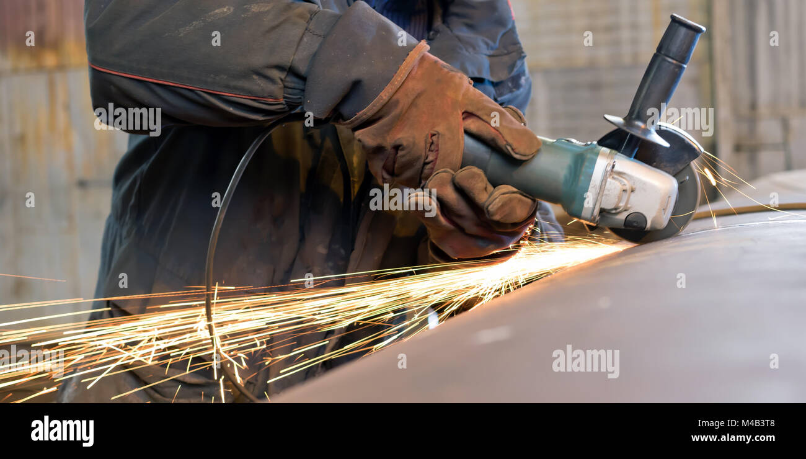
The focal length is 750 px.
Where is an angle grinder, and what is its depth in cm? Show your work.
Position in the image: (619, 160)
Edges: (537, 198), (704, 31)
Size in the image = sqrt((704 - 537)^2 + (198 - 31)^2) = 236 px
Physical size ≈ 25.1 cm
Distance = focal length * physical size / size in the image = 750 * 25.1 / 236 = 79.8 cm
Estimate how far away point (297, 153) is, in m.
0.955
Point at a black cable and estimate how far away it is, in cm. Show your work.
Position in the image: (216, 239)
Edges: (223, 373), (269, 123)
Size in the image = sqrt((269 - 223)^2 + (373 - 123)^2) = 254 px
Physical size ≈ 27.4 cm
Distance = focal length * physical size / size in the image = 750 * 27.4 / 254 = 80.9 cm
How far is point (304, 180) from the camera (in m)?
0.960
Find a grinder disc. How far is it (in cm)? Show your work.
Position in the image: (672, 167)
Edges: (661, 123), (669, 236)
Size in the image = sqrt((669 - 661)^2 + (236 - 123)^2) = 113 px
Physical size ≈ 12.4 cm
Distance = focal length * physical size / size in the image = 750 * 12.4 / 113 = 82.3 cm
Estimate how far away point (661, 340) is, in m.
0.584
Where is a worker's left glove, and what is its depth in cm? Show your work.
Position in the image: (472, 213)
Edges: (408, 203), (531, 222)
Size in the image = sqrt((531 - 408)^2 + (222 - 203)^2) = 124 px
Physical size ≈ 13.5 cm
Distance = focal length * physical size / size in the image = 750 * 13.5 / 124 = 81.7 cm
